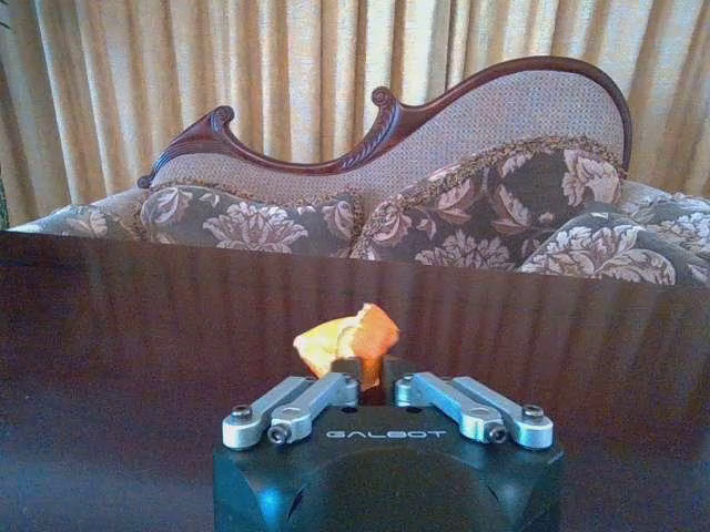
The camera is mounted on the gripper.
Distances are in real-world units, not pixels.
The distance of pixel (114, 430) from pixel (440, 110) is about 144 cm.
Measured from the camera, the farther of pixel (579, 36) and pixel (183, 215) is pixel (579, 36).
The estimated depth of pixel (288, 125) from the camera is 204 cm.
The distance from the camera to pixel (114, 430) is 19 cm.
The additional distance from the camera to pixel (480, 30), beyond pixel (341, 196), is 39 cm.
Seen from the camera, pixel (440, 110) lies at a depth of 143 cm.
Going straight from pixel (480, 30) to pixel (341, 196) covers 104 cm.
